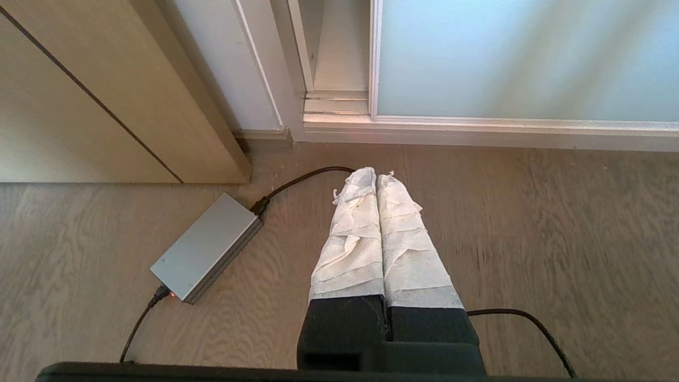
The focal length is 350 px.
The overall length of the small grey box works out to 21 centimetres.
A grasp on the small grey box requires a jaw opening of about 11 centimetres.
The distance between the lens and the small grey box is 68 centimetres.
